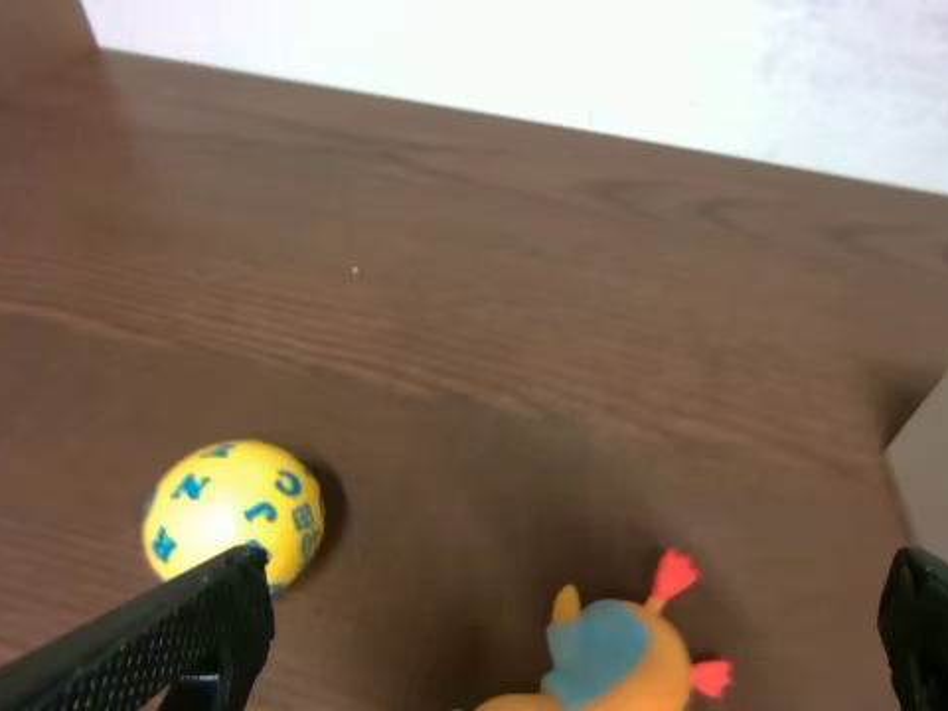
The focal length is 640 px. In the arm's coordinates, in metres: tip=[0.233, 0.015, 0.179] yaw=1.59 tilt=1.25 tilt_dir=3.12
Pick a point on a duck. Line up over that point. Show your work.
Duck: at (609, 648)
Going straight down, the gripper lands: below the image
Error right in the image ≈ 0.032 m
Error up in the image ≈ 0.043 m
Image right, in the arm's axes = (cos(yaw), sin(yaw)) = (cos(1.59), sin(1.59)) = (-0.019, 1.000)
Image up, in the arm's axes = (-sin(yaw), cos(yaw)) = (-1.000, -0.019)
Move = error right × image right + error up × image up = 0.032 × (-0.019, 1.000) + 0.043 × (-1.000, -0.019) = (-0.044, 0.031) m
New position = tip + move = (0.233, 0.015) + (-0.044, 0.031) = (0.189, 0.046) m
Distance to move = √((-0.044)² + 0.031²) = 0.054 m
Lined up to begin with (within 0.02 m)? 0.054 ≥ 0.02, so no
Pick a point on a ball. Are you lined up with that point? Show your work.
Ball: at (234, 512)
Going straight down, the gripper lands: below the image
Error right in the image ≈ -0.108 m
Error up in the image ≈ 0.082 m
Image right, in the arm's axes = (cos(yaw), sin(yaw)) = (cos(1.59), sin(1.59)) = (-0.019, 1.000)
Image up, in the arm's axes = (-sin(yaw), cos(yaw)) = (-1.000, -0.019)
Move = error right × image right + error up × image up = -0.108 × (-0.019, 1.000) + 0.082 × (-1.000, -0.019) = (-0.080, -0.110) m
New position = tip + move = (0.233, 0.015) + (-0.080, -0.110) = (0.153, -0.095) m
Distance to move = √((-0.080)² + (-0.110)²) = 0.136 m
Lined up (within 0.02 m)? 0.136 ≥ 0.02, so no
